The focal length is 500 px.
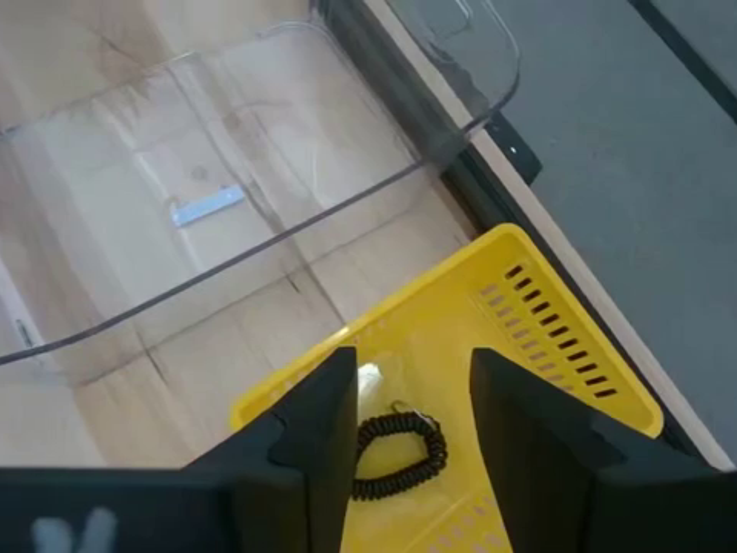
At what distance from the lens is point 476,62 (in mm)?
299

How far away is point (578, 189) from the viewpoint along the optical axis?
4.271ft

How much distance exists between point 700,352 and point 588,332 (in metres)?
1.240

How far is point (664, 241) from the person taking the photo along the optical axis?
1.291 metres

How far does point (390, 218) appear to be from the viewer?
28.4 cm

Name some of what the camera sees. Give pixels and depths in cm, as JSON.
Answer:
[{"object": "yellow basket", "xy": [535, 329], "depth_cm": 24.7}, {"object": "black keychain", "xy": [396, 452], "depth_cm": 24.3}]

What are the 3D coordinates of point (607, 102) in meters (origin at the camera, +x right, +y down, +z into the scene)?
(0.668, -0.488, 1.395)

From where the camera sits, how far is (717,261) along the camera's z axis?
1.297 meters

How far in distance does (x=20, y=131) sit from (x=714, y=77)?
1794mm

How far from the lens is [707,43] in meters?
1.513

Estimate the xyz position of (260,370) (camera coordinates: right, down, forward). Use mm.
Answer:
(-54, 47, 250)

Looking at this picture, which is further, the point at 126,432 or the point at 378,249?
the point at 378,249

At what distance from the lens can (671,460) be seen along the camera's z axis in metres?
0.060

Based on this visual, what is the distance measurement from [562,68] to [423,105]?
1.327 meters

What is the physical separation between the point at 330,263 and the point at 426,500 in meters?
0.129

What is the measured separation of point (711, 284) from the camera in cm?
127.5

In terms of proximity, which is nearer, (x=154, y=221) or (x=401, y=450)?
(x=401, y=450)

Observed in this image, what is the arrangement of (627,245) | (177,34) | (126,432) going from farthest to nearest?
1. (627,245)
2. (177,34)
3. (126,432)
